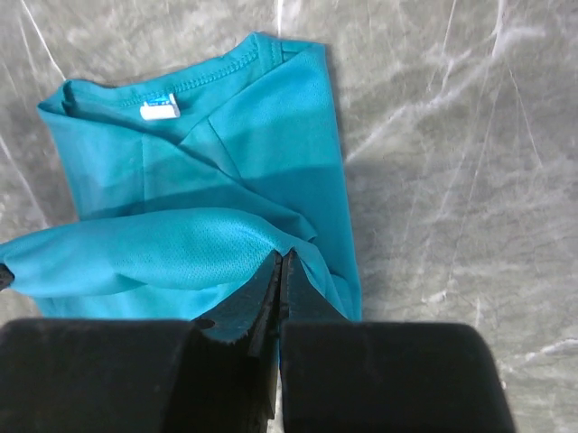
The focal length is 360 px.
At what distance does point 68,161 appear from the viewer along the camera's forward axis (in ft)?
0.92

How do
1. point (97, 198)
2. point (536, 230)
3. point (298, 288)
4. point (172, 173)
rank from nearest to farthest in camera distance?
point (298, 288), point (536, 230), point (172, 173), point (97, 198)

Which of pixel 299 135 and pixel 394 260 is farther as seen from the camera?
pixel 394 260

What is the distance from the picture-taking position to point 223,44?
0.724 ft

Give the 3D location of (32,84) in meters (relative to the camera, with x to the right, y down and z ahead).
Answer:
(-0.206, -0.102, 0.274)

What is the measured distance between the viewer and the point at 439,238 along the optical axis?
0.742 ft

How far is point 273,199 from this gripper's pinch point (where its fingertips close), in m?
0.09

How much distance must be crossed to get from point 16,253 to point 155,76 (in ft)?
0.49

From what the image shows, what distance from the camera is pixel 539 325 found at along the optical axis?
0.746 feet

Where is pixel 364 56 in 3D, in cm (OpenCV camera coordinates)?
(3.9, -9.0, 20.1)

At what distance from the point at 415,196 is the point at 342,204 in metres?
0.05

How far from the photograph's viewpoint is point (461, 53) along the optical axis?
187 mm

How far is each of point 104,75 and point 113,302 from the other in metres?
0.17

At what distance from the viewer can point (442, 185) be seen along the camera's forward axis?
0.21 m

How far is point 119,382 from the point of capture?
31 millimetres

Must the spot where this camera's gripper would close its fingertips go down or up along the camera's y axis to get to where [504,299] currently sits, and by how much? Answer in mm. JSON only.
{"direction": "down", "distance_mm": 37}

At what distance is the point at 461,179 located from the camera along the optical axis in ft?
0.69

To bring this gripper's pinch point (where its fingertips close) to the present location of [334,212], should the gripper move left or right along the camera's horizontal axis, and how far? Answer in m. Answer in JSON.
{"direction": "right", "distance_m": 0.030}

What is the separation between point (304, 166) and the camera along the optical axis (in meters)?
0.22

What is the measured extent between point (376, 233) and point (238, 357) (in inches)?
7.88

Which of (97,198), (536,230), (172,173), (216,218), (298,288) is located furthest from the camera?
(97,198)

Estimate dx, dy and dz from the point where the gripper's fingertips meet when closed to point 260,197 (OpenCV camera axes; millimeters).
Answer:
(-18, -30, 87)

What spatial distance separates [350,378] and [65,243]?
0.24 metres

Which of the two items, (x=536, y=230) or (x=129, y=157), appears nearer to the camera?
(x=536, y=230)

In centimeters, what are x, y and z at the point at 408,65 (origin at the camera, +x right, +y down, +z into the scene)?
(6.3, -8.3, 19.6)

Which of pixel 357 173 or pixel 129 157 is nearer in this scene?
pixel 357 173

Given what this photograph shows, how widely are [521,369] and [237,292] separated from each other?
240 millimetres
